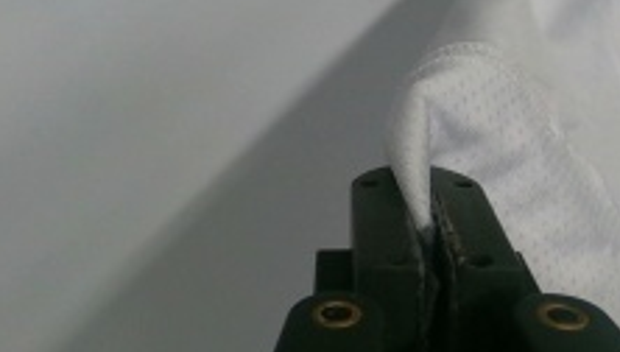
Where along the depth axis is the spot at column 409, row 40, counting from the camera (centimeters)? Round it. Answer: Roughly 21 cm.
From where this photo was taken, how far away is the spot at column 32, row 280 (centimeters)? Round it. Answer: Roughly 15 cm.
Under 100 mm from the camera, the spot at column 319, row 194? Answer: No.
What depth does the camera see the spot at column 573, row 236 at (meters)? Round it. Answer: Roughly 0.16 m.
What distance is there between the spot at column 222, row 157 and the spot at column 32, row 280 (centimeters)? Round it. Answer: Roughly 6 cm.
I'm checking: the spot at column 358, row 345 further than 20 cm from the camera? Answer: No.
